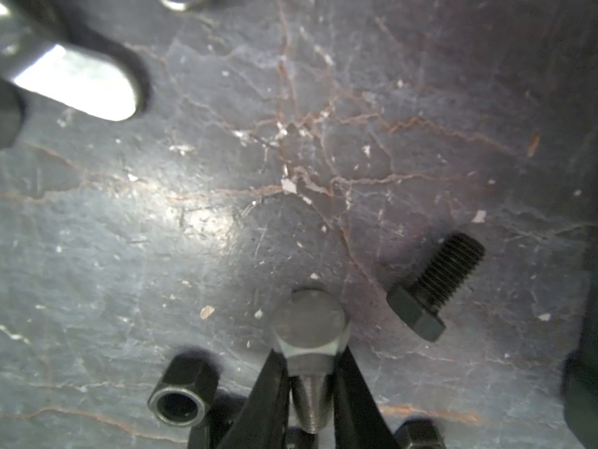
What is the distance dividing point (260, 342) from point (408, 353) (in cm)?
6.0

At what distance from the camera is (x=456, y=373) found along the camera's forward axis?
0.105 m

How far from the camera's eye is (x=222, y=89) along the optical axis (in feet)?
0.230

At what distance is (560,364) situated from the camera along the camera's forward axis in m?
0.103

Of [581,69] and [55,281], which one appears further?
[55,281]

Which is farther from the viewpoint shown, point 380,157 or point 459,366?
point 459,366

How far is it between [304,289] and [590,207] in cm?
10.0

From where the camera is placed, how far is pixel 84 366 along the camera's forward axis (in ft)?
0.350

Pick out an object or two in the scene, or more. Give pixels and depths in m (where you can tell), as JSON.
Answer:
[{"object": "black nut", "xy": [180, 391], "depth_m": 0.093}, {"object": "grey screw", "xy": [311, 330]}, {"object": "black screw", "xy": [434, 289], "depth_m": 0.077}]

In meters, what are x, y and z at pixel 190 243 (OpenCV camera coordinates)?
(-0.036, 0.006, 0.087)

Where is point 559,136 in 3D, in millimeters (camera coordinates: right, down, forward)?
(79, -25, 71)

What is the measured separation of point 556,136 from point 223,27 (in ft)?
0.330

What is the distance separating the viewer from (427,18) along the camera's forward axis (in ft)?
0.205

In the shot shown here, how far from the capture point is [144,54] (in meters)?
0.068

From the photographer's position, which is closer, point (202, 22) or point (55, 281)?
point (202, 22)

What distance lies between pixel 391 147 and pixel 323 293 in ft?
0.170

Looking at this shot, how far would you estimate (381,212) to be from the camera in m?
0.081

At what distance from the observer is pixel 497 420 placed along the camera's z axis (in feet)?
0.377
